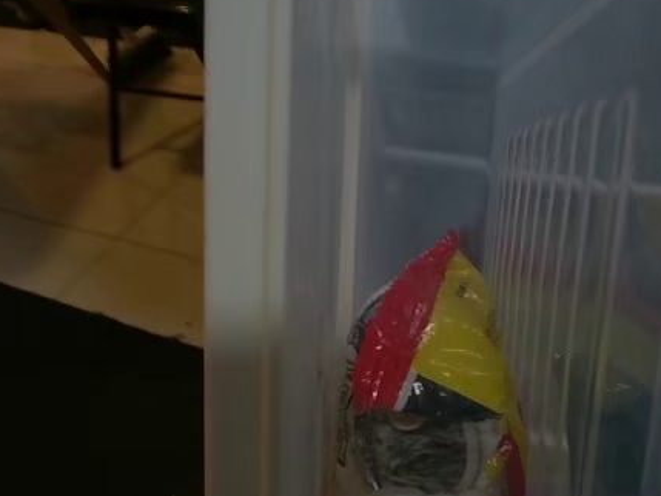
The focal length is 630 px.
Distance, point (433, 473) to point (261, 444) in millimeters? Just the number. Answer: 22
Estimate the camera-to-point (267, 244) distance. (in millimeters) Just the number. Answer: 67
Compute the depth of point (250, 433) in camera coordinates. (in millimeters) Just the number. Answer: 70
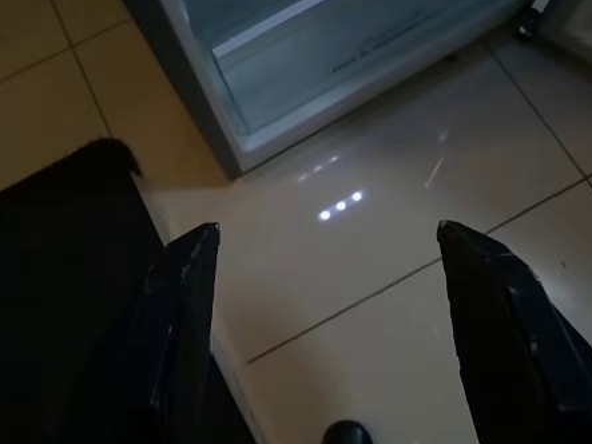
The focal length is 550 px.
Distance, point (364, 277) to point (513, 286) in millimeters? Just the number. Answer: 679
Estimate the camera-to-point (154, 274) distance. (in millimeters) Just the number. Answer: 88
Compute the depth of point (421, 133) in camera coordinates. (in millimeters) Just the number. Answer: 806
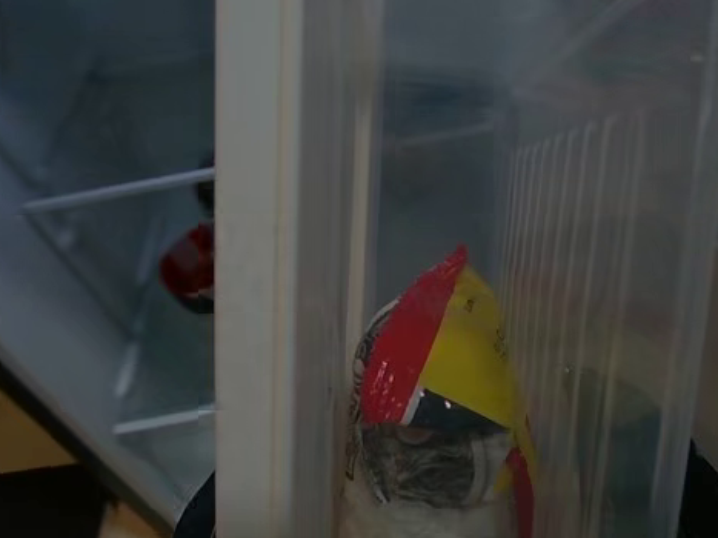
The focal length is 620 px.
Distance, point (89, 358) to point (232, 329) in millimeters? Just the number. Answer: 666
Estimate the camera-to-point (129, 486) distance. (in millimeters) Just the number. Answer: 734
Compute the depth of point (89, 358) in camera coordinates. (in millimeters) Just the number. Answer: 667
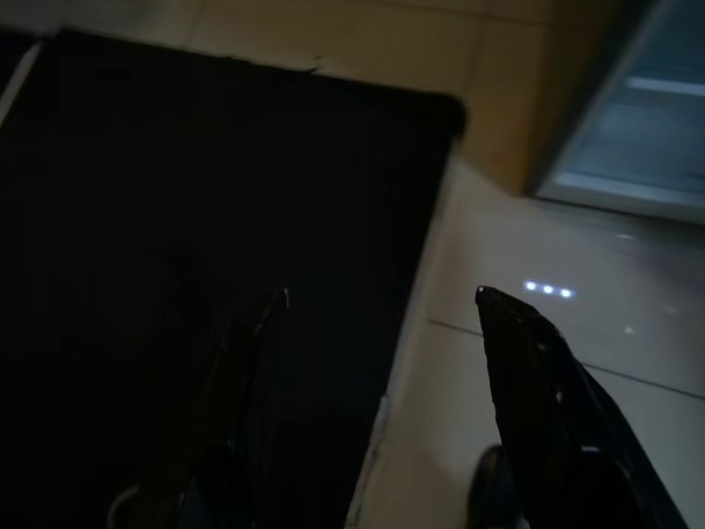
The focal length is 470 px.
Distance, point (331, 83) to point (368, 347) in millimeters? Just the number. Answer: 493
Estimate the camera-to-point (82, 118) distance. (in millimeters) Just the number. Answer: 935
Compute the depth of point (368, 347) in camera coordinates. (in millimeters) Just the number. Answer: 722
